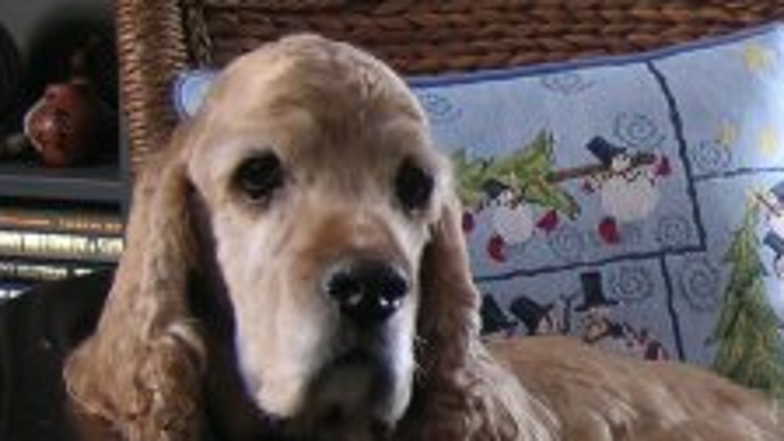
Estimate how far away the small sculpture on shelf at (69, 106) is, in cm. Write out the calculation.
Edges: (85, 45), (85, 166)
Real span ~ 13.6 cm
Apparent span = 166 - 45 = 121 px
Focal length ~ 2000 px
Distance = focal length * real span / apparent span = 2000 * 13.6 / 121 = 224.8 cm
